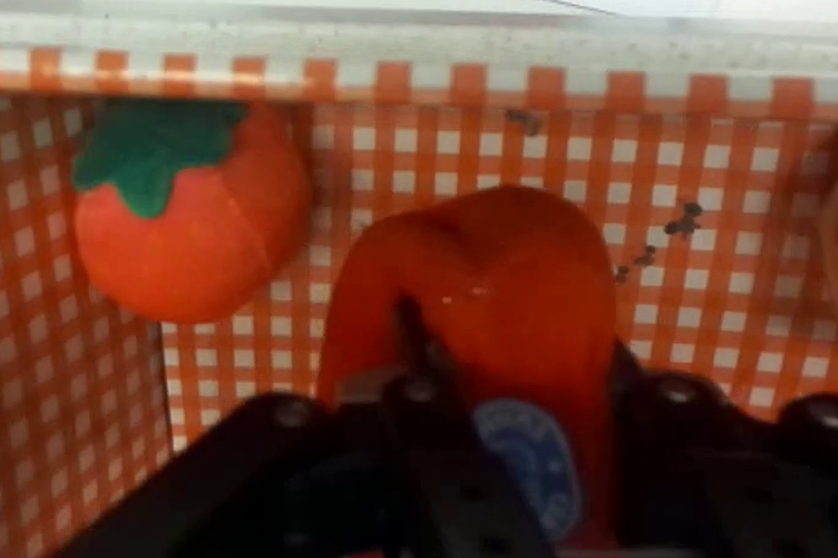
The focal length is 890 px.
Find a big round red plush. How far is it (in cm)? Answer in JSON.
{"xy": [190, 171], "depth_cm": 18.8}
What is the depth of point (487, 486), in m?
0.099
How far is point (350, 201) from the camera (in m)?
0.235
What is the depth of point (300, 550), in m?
0.121
